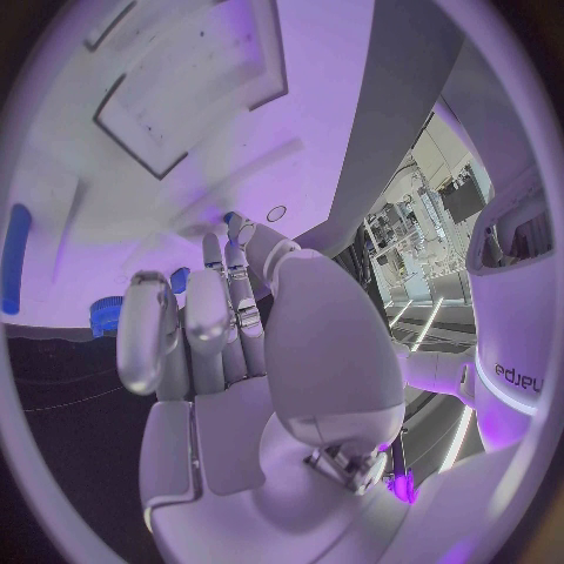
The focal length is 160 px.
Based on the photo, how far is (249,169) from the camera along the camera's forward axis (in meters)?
0.10

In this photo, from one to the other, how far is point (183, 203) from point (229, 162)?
40 mm

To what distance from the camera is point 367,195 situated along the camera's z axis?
246mm

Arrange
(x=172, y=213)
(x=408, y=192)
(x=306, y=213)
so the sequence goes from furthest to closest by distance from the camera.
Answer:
(x=408, y=192)
(x=306, y=213)
(x=172, y=213)

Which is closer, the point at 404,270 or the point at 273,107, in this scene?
the point at 273,107

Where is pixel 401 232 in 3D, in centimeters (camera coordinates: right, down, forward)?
(267.4, -85.3, 273.2)

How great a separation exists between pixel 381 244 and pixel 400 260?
0.51 metres

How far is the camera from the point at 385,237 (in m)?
2.89

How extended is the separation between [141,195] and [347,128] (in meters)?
0.15

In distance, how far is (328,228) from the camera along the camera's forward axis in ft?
0.99

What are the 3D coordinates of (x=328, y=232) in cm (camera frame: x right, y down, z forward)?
(11.1, -8.6, 32.6)

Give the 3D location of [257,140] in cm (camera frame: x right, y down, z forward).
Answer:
(-1.2, -6.9, 8.2)

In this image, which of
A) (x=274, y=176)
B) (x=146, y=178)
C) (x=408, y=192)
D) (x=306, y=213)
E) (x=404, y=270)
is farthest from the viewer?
(x=404, y=270)

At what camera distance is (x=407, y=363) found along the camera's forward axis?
33.9cm

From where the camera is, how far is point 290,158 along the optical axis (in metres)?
0.11

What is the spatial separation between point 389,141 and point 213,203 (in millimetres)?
201

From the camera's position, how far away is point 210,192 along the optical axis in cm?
9.9

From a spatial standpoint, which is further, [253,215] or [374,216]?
[374,216]

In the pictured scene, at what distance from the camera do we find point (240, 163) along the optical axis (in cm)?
9.1

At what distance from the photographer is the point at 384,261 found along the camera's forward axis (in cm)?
282.4

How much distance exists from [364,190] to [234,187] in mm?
224

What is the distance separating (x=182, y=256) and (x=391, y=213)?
12.851 ft

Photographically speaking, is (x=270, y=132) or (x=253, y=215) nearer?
(x=270, y=132)
